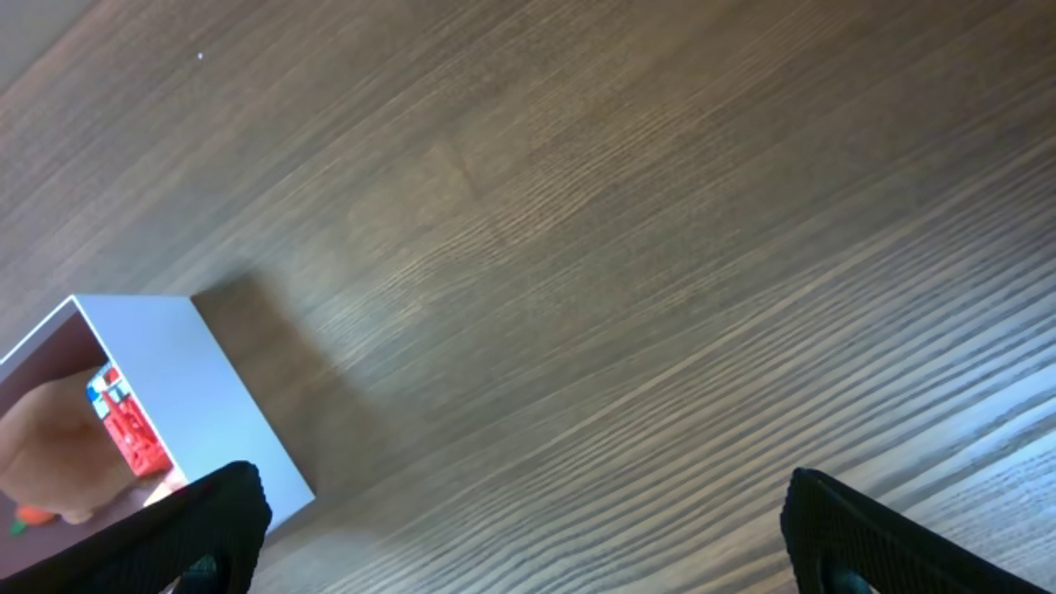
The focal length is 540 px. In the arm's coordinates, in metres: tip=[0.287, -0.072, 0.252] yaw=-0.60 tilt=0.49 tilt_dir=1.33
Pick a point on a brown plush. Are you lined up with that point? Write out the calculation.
Brown plush: pixel (63, 469)
Where the gripper would land: (598, 361)
Gap right in the image ≈ -0.352 m
Gap up in the image ≈ -0.077 m
Image right, in the arm's axes = (cos(yaw), sin(yaw)) = (cos(-0.60), sin(-0.60)) = (0.825, -0.565)
Image up, in the arm's axes = (-sin(yaw), cos(yaw)) = (0.565, 0.825)
Move = gap right × image right + gap up × image up = -0.352 × (0.825, -0.565) + (-0.077) × (0.565, 0.825) = (-0.334, 0.135) m
Goal = tip + move = (0.287, -0.072) + (-0.334, 0.135) = (-0.047, 0.063) m
Distance to move = √((-0.334)² + 0.135²) = 0.360 m
Lined up (within 0.02 m)? 0.360 ≥ 0.02, so no
